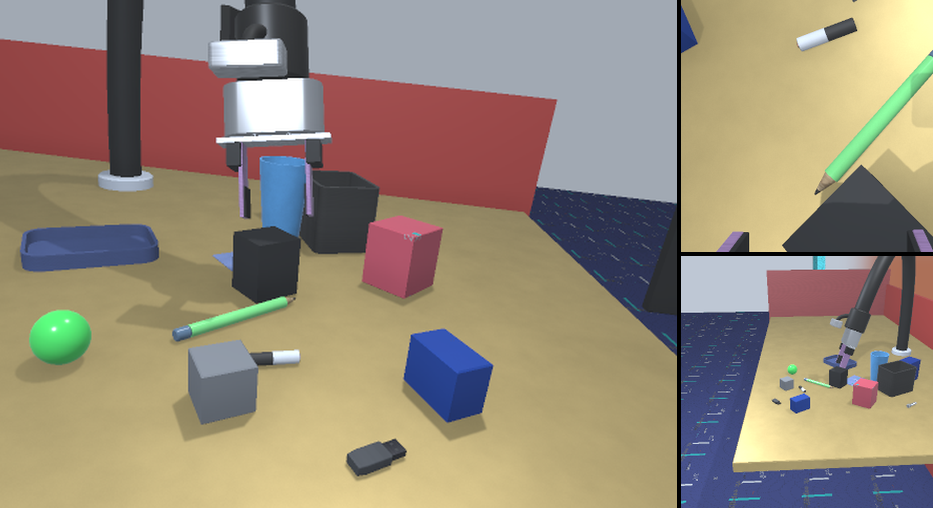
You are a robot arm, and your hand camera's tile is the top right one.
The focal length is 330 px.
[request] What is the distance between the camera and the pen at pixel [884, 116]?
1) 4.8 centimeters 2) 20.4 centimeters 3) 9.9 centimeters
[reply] 2
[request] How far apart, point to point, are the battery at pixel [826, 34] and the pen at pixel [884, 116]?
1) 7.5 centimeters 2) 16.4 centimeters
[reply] 1
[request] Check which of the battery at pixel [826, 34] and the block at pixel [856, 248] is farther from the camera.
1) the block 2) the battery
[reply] 2
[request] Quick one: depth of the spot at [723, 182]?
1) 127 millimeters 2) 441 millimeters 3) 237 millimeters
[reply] 3
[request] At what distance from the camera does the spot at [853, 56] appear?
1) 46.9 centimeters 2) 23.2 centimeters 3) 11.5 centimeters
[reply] 2
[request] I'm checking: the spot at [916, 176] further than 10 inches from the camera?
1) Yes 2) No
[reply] 2
